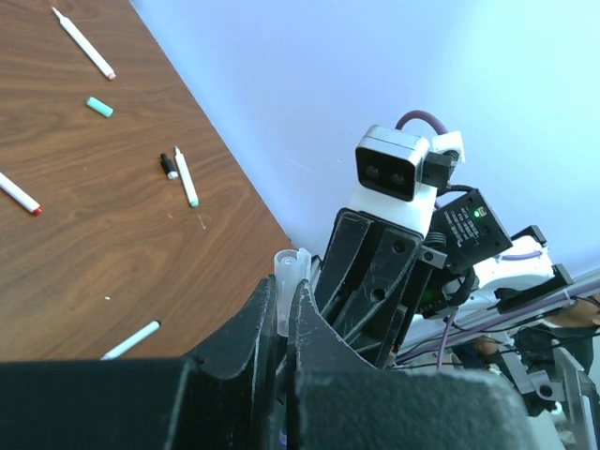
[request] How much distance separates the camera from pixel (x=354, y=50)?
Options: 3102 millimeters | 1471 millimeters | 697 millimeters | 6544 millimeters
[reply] 697 millimeters
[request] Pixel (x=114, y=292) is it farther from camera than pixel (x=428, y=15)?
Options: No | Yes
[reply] No
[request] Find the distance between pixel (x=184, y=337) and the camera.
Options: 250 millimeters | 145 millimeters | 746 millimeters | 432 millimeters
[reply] 432 millimeters
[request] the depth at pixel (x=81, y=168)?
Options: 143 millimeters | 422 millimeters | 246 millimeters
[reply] 422 millimeters
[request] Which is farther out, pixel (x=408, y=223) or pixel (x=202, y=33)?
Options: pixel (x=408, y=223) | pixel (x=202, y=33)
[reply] pixel (x=202, y=33)
